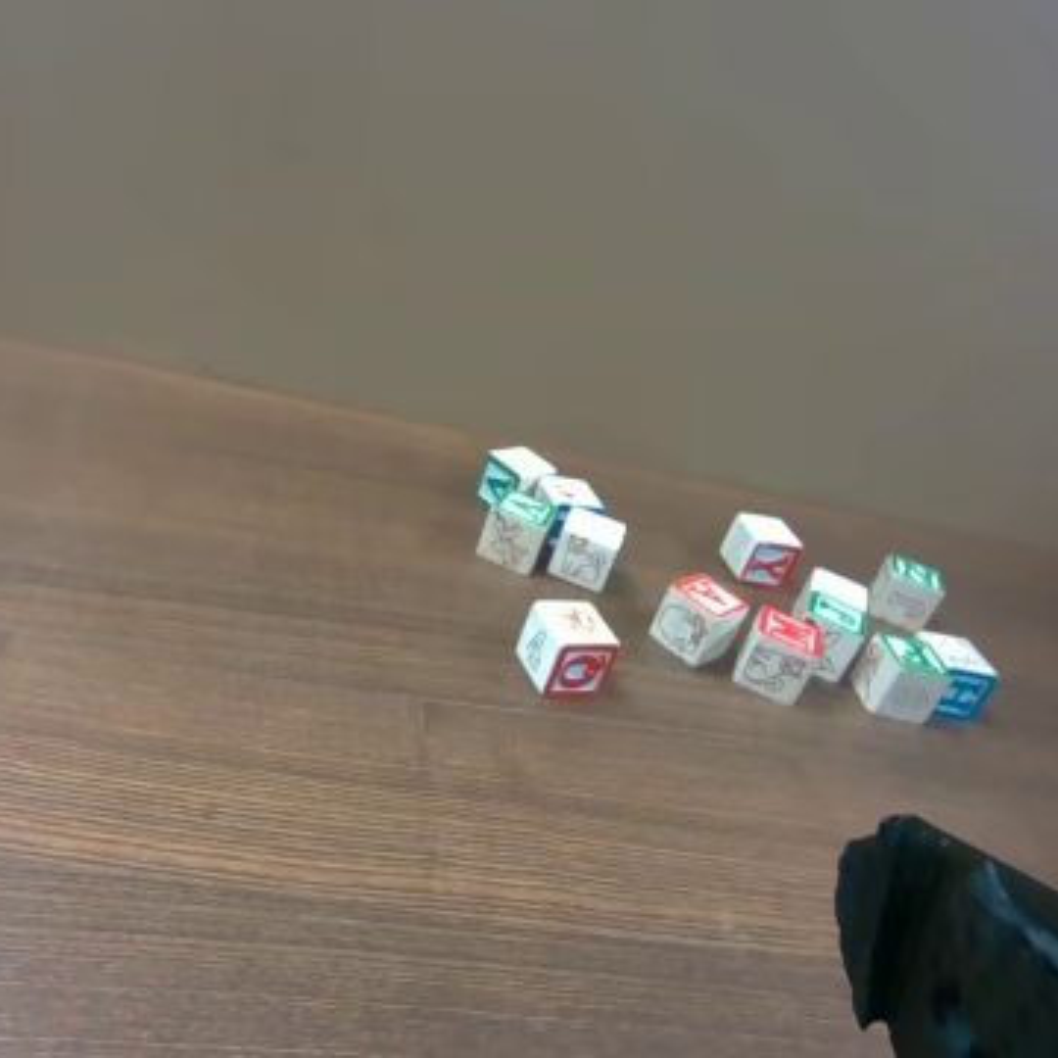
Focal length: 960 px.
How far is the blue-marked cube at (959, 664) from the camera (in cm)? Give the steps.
Actual span ≈ 4.2 cm
Opposite edges: (953, 635), (972, 718)
Apparent span = √((972 − 953)² + (718 − 635)²) = 85 px
Depth = focal length × actual span ÷ apparent span = 960 × 4.2 ÷ 85 = 47.4 cm
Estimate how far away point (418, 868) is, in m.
0.319
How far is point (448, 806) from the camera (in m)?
0.346
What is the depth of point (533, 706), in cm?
40.8
